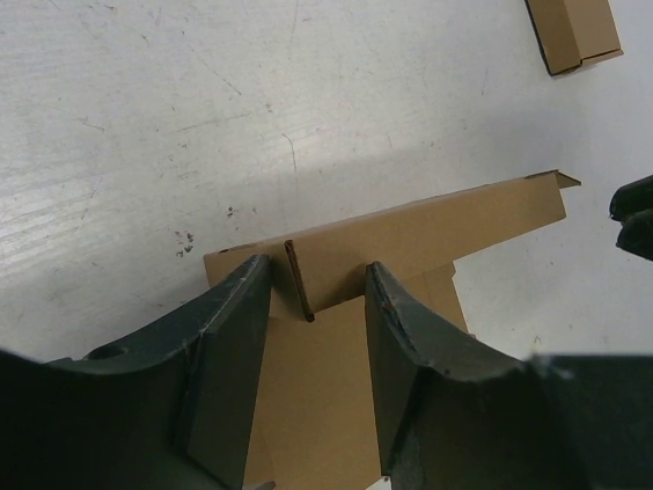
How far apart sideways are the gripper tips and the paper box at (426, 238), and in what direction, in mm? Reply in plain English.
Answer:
The lateral move that lines the hand up with the paper box at (426, 238) is 40 mm right.
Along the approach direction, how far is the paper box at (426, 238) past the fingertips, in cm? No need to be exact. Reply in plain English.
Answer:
The gripper's remaining advance to be level with the paper box at (426, 238) is 2 cm.
